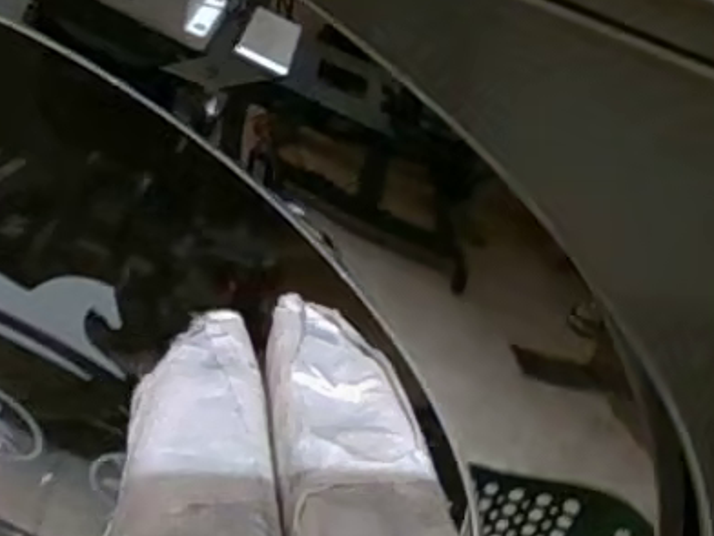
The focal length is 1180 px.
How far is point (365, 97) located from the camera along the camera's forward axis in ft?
0.851

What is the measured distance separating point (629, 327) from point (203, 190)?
0.371 ft

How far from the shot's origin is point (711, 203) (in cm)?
24.6

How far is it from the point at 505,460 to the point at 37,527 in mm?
292

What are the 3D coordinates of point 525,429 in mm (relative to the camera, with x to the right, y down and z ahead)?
(45, 45, 335)

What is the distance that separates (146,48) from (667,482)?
0.585 feet

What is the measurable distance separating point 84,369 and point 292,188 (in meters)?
0.158

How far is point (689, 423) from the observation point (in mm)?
301

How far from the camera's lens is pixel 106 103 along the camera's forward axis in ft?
0.985

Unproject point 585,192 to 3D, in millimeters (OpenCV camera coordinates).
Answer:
(45, -15, 254)

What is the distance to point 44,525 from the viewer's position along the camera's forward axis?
55.2cm

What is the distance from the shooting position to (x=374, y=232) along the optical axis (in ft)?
0.973

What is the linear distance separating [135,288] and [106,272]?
0.035ft

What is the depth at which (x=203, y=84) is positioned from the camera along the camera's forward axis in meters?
0.277

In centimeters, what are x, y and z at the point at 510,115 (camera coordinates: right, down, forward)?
(2.9, -2.9, 24.5)

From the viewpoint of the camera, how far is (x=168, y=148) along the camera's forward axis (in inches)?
12.13

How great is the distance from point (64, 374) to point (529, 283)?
204 millimetres

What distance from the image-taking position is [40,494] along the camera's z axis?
20.60 inches
